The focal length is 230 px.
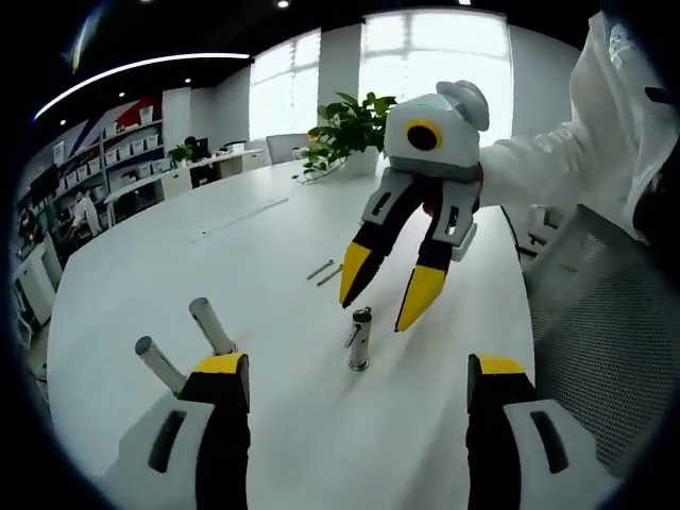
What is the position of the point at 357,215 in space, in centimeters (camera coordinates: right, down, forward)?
(0.7, -9.8, 48.8)

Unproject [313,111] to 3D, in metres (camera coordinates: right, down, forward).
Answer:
(-0.567, -2.079, 2.613)

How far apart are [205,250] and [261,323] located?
22.6 cm

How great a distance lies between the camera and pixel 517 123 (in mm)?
1487

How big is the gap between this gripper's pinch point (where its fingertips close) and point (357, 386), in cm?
6.9

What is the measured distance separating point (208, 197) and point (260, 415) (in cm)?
75.1

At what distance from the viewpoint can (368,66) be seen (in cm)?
193.5

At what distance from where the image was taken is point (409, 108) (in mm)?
130

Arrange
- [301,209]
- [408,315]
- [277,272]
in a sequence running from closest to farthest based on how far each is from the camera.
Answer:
1. [408,315]
2. [277,272]
3. [301,209]

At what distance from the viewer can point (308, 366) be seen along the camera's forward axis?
0.592 ft

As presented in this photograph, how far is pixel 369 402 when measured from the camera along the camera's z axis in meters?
0.153

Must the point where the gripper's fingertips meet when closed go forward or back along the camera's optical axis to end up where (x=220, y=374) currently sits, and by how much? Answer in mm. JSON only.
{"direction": "back", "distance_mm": 40}

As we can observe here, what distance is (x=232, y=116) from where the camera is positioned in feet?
10.935

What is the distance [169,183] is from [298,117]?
2.021m

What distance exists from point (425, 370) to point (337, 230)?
301 millimetres

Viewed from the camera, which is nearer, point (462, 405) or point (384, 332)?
point (462, 405)

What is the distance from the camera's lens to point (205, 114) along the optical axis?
340.1 centimetres

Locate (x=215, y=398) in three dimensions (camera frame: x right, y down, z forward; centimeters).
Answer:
(-5.3, 5.3, 6.1)

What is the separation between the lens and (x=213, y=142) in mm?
3874

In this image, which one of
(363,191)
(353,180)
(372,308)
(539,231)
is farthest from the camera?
(539,231)

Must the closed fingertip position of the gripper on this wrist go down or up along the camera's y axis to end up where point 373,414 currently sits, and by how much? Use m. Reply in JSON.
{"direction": "down", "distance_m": 0.061}

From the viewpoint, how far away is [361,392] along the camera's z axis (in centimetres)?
16.1

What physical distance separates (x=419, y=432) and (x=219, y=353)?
183mm

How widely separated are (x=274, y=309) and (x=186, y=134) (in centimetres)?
534.3

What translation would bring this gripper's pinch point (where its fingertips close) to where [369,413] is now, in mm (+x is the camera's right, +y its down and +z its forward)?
(8, 61, 28)

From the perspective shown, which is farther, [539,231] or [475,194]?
[539,231]

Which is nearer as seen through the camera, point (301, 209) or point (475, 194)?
point (475, 194)
